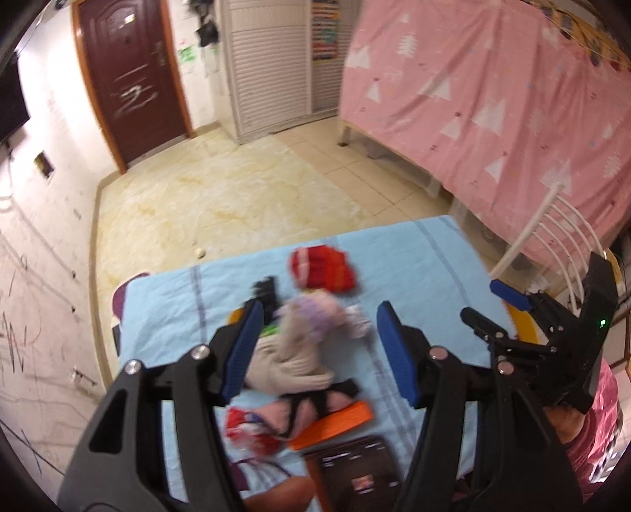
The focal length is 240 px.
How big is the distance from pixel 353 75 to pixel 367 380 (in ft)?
5.883

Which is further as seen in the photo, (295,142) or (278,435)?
(295,142)

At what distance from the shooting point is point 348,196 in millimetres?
1543

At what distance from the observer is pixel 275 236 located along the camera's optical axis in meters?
1.340

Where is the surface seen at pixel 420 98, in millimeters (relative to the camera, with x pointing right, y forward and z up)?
(605, 1154, 894)

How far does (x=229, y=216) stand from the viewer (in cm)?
142.2

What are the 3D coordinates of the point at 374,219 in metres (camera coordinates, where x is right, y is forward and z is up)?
(0.331, 1.432, 0.178)

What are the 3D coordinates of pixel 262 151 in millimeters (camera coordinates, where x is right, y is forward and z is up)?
(-473, 1861, 805)

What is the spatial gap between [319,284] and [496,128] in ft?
4.241

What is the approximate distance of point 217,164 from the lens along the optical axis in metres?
1.762

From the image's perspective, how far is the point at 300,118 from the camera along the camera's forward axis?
211.0 cm

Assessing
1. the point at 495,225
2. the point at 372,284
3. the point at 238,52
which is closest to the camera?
the point at 372,284

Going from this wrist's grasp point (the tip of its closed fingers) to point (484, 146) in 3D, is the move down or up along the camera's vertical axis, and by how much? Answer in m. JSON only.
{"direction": "up", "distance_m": 0.583}

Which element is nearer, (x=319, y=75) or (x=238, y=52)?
(x=238, y=52)

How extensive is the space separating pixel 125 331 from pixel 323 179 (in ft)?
5.052

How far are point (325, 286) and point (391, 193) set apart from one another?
1.424 metres

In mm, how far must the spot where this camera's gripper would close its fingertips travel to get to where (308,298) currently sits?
131

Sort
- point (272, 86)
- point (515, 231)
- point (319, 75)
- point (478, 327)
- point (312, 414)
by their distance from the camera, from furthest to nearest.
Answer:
point (319, 75) → point (272, 86) → point (515, 231) → point (312, 414) → point (478, 327)

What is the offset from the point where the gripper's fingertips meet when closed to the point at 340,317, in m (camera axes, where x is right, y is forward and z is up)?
(0.023, 0.121, -0.039)

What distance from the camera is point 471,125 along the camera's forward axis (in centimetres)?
101.5

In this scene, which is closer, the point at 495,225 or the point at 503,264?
the point at 503,264

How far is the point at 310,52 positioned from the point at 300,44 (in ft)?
0.470

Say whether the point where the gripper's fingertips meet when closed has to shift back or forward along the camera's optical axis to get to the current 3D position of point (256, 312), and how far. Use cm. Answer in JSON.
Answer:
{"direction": "back", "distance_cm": 2.1}

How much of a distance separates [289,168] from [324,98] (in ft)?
3.454

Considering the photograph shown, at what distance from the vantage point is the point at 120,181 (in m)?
1.704

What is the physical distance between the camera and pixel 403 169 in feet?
5.353

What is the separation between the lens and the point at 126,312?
0.908ft
